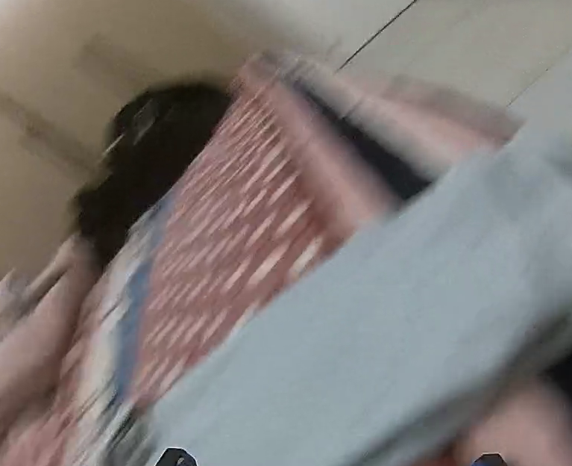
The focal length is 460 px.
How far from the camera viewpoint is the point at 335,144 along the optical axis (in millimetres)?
338

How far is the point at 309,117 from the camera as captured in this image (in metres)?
0.443

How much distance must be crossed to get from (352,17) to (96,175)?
5.258 ft

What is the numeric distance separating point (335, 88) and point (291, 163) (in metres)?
0.126

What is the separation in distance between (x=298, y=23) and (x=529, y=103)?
1.673 metres

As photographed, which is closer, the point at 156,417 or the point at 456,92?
the point at 156,417

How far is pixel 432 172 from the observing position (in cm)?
21.8

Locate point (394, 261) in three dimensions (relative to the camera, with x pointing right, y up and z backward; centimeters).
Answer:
(4.4, -1.1, -18.1)

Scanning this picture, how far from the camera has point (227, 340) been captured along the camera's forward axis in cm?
26.2

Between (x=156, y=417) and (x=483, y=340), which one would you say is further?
(x=156, y=417)

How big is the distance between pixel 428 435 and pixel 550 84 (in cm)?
120.9

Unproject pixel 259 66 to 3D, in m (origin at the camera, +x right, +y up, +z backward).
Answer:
(-0.062, 0.371, -0.971)

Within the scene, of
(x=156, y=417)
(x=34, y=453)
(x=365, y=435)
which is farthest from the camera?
(x=34, y=453)

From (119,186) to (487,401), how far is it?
1.036m

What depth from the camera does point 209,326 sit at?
0.316 m

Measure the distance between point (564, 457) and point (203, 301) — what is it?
30.8cm

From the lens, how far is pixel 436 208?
181 mm

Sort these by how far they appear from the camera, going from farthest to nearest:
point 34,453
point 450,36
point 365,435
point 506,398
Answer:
point 450,36 → point 34,453 → point 365,435 → point 506,398

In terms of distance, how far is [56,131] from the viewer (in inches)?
73.64

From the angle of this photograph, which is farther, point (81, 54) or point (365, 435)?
point (81, 54)

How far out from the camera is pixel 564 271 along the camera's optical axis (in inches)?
4.45

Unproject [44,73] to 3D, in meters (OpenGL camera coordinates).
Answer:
(-1.059, 0.757, -1.756)

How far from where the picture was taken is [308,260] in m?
0.255
